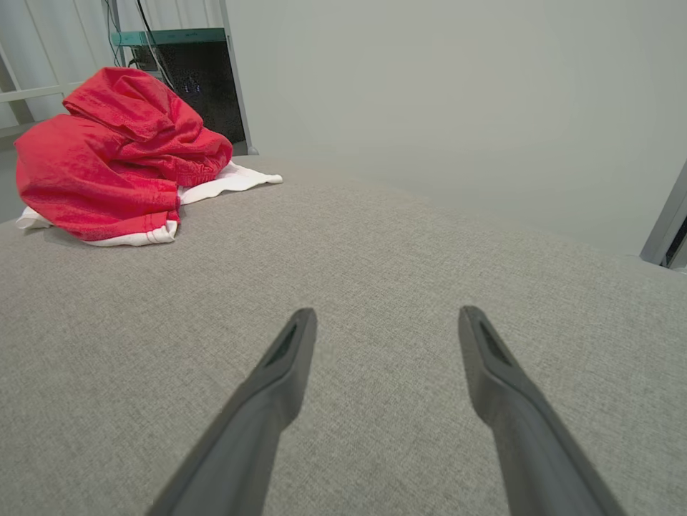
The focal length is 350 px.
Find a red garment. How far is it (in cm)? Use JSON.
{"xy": [106, 160], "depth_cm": 32.6}
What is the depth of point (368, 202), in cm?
38.2
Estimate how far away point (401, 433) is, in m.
0.16
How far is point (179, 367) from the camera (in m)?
0.19
